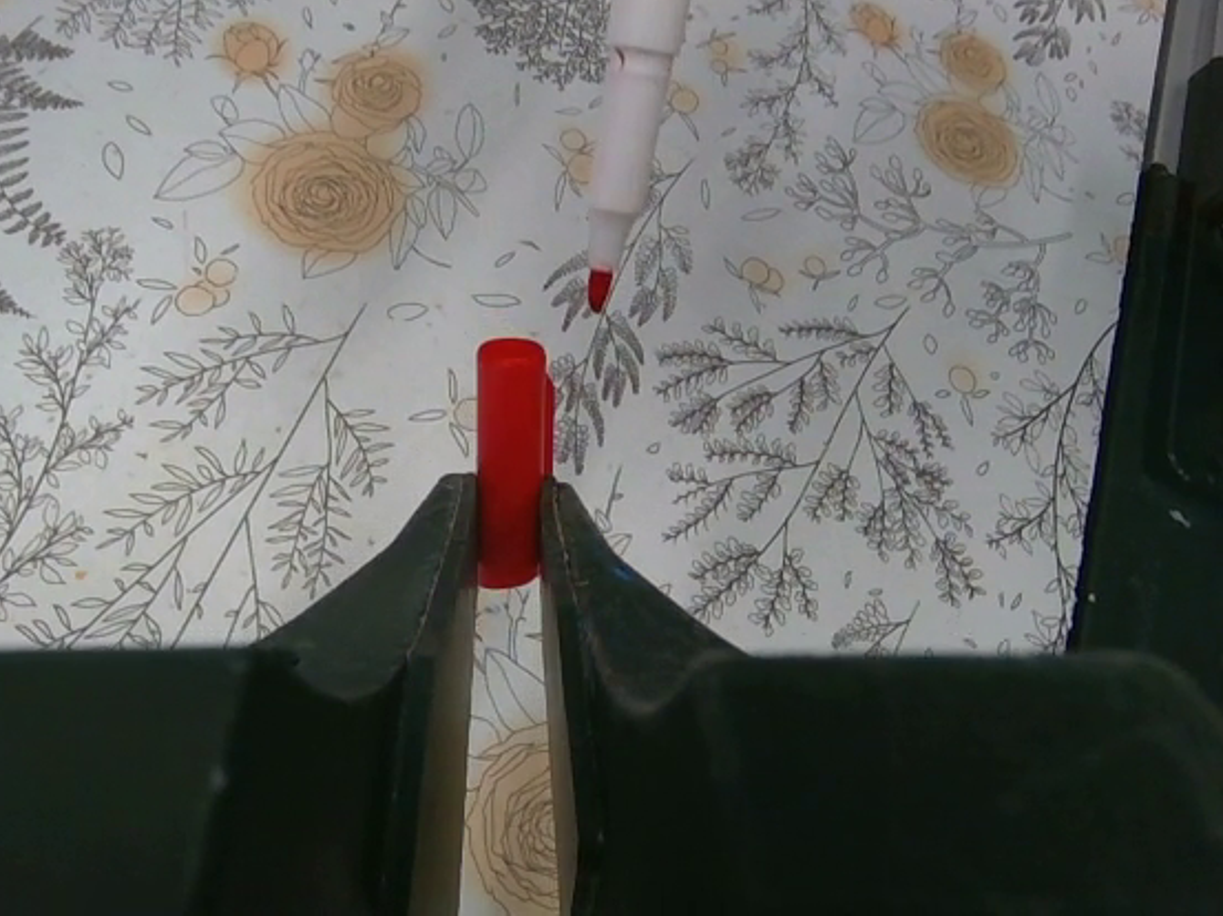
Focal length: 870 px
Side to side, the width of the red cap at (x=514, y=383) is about 1.2 cm.
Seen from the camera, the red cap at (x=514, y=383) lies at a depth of 13.3 cm.
